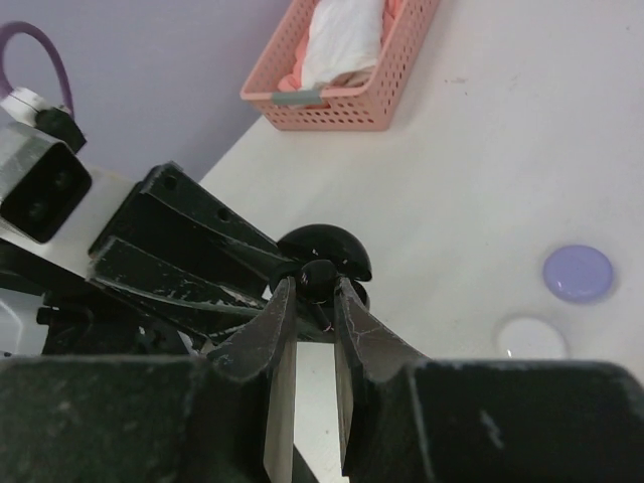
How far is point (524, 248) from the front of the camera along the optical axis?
35.8 cm

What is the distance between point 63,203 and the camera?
0.188 metres

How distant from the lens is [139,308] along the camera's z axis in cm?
20.3

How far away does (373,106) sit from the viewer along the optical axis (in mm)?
464

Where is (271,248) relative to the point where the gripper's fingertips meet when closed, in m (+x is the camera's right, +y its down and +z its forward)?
(-0.025, -0.014, 0.055)

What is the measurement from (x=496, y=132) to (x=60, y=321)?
445 mm

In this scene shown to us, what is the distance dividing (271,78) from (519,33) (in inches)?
13.17

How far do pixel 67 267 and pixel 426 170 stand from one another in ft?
1.202

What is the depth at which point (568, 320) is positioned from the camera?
316 mm

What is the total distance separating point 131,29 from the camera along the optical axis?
528 mm

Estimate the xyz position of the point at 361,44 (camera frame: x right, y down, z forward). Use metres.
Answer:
(0.048, -0.238, 0.469)

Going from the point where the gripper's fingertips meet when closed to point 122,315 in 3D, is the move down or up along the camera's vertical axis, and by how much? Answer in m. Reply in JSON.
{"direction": "down", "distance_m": 0.039}

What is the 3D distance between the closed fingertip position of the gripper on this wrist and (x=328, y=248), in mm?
27

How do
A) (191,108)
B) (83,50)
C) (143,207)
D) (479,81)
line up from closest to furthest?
(143,207) < (479,81) < (83,50) < (191,108)

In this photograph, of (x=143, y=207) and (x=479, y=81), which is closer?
(x=143, y=207)

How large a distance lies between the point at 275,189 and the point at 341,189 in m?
0.107

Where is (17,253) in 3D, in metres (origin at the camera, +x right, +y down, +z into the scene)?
(-0.176, 0.006, 0.225)

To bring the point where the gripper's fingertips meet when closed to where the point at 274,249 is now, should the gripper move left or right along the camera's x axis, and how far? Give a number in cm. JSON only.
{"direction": "left", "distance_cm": 2.3}

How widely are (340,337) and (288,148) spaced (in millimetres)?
516

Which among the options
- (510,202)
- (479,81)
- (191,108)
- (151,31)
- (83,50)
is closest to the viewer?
(510,202)

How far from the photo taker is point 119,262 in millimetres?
185

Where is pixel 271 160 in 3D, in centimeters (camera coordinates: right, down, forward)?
(-7.6, -12.3, 58.6)

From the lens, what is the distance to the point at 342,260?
17.0 cm

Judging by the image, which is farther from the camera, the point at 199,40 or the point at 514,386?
the point at 199,40

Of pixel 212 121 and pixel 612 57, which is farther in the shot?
pixel 212 121

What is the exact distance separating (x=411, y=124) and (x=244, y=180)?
258 mm

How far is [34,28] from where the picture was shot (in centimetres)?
32.5
